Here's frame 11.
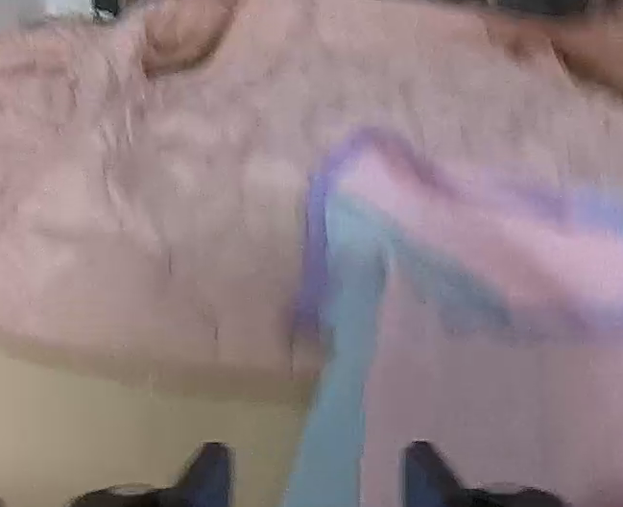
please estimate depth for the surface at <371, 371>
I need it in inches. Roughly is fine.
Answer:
11 inches
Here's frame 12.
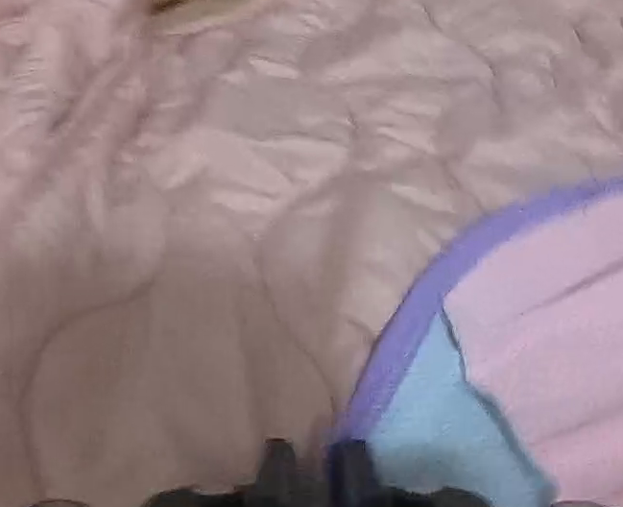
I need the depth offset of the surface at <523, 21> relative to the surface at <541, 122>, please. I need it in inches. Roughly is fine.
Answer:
3 inches
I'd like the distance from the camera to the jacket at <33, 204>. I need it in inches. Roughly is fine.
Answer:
8 inches
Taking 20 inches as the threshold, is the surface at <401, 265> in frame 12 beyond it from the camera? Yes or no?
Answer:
no
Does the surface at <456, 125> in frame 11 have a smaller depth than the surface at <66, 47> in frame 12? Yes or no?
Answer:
no
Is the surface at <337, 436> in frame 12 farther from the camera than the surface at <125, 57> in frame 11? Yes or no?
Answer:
no
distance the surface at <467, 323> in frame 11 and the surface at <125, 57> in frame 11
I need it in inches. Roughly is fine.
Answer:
13 inches
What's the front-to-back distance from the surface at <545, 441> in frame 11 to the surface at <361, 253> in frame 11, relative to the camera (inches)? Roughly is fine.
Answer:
4 inches
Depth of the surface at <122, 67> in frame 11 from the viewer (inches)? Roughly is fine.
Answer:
20 inches
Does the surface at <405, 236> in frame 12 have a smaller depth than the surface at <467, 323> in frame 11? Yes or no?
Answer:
yes
